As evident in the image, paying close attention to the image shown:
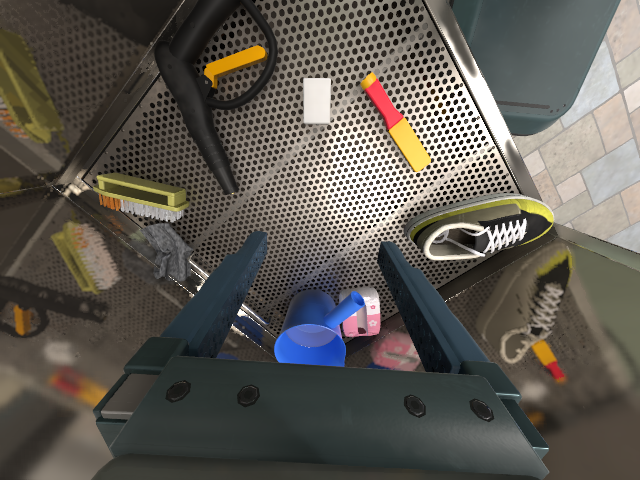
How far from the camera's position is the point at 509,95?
0.734 m

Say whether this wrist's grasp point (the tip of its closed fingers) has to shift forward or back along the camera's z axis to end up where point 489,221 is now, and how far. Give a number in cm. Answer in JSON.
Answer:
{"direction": "forward", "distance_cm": 21.7}

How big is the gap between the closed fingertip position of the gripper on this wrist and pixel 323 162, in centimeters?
43.1

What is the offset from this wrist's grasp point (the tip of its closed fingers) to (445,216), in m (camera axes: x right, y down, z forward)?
(0.226, -0.048, 0.252)

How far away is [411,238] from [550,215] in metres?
0.243

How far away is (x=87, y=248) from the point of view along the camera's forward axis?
1.311 ft

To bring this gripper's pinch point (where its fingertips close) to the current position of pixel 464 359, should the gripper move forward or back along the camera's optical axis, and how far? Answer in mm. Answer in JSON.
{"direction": "back", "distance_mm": 92}

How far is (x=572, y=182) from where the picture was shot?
3.588ft

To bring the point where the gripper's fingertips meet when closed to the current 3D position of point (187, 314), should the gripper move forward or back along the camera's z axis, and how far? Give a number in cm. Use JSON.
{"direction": "back", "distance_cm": 8.4}

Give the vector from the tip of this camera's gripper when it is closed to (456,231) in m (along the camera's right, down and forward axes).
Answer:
(0.265, -0.022, 0.284)

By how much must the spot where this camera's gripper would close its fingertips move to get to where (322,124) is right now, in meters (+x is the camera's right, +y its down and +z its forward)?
(0.002, -0.204, 0.230)

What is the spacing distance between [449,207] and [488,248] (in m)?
0.098

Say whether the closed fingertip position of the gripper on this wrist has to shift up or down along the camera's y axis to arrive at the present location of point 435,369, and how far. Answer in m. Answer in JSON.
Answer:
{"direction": "down", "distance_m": 0.042}

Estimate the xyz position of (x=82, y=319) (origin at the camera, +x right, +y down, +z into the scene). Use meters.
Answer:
(-0.346, 0.116, 0.336)

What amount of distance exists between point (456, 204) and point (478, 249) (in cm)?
9.7

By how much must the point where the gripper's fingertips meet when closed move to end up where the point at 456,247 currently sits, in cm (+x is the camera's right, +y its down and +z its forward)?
(26.3, 1.0, 28.1)

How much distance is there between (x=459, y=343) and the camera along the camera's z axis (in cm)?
8.2

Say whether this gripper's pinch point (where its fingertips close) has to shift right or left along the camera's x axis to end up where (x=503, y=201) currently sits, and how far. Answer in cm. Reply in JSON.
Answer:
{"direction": "right", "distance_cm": 32.7}

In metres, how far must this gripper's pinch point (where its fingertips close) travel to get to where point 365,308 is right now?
0.378

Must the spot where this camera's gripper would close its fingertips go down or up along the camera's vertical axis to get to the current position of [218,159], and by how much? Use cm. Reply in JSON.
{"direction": "up", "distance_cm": 14.1}
